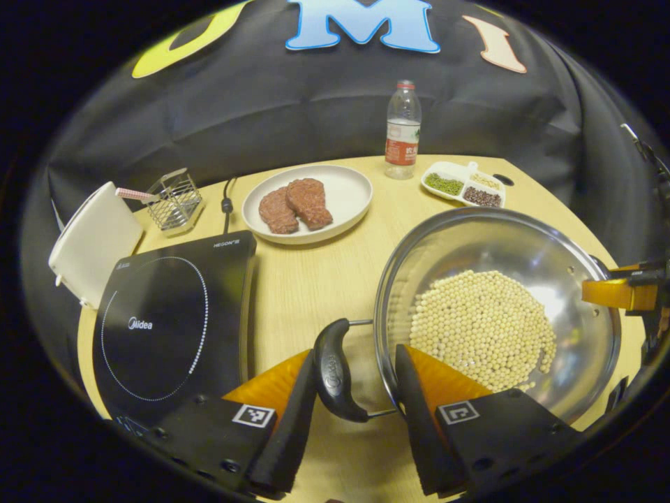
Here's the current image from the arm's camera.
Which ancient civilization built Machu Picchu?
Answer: The Inca.
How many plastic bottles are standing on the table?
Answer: There is one plastic bottle.
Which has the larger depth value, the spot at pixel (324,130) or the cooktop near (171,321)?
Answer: The spot at pixel (324,130) is further away.
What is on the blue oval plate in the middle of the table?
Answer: The plate is white, and it holds brownish-red patties or meat pieces.
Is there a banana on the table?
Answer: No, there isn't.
